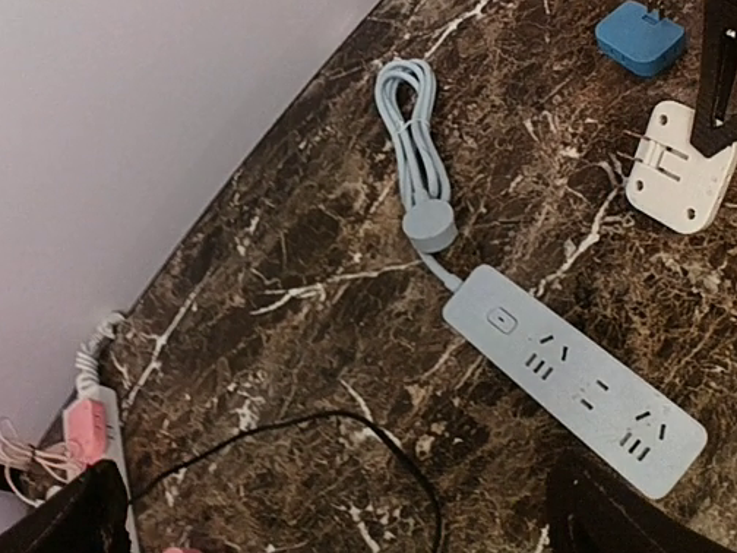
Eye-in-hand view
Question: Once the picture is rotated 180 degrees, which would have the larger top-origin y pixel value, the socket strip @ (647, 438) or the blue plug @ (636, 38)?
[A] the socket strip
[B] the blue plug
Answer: [B] the blue plug

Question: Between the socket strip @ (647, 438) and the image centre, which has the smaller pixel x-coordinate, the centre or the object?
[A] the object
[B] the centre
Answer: [B] the centre

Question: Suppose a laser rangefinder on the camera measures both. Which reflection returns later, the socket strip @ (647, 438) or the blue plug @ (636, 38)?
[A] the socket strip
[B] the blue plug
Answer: [B] the blue plug

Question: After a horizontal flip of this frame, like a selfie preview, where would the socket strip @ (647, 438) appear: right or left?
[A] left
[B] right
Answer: [A] left

